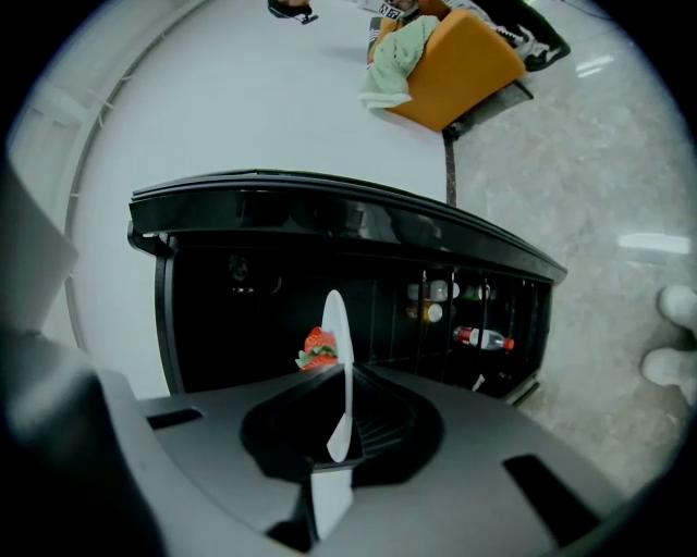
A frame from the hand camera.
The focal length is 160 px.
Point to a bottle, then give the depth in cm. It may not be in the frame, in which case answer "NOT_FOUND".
(479, 339), 32.2 cm
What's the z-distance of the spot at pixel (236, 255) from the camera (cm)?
17.8 cm.
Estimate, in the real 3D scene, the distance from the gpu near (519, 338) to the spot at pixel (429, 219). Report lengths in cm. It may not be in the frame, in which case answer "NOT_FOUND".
NOT_FOUND
